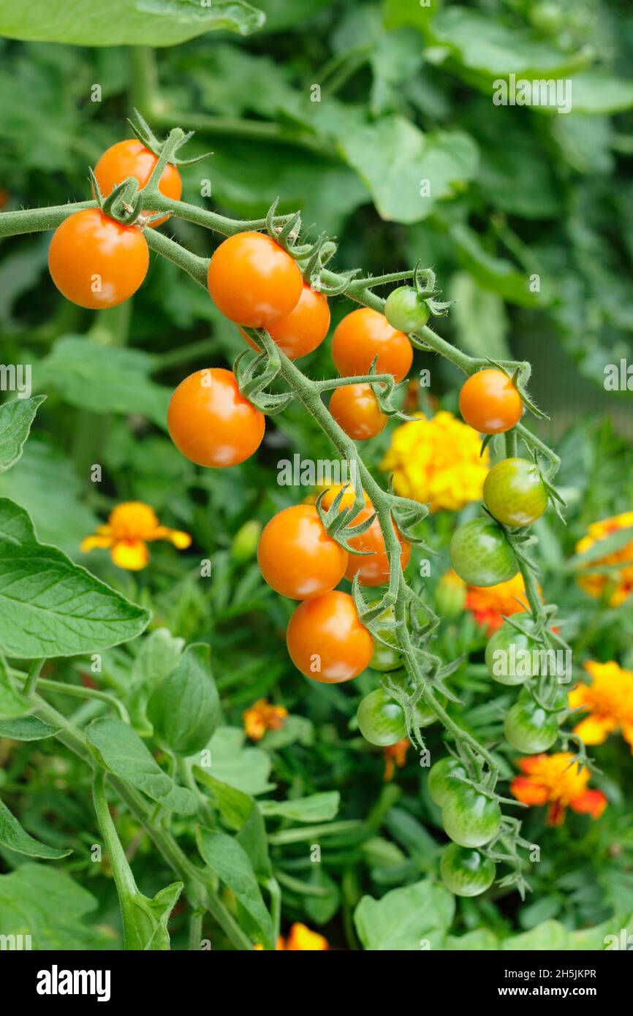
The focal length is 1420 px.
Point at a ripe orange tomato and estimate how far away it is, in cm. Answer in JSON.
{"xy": [96, 259], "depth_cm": 34.7}
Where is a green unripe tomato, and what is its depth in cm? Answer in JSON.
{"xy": [482, 552], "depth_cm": 37.8}
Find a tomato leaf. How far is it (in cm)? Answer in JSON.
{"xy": [237, 878], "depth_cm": 40.5}
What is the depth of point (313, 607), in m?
0.374
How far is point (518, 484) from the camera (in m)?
0.370
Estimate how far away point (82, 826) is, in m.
0.566
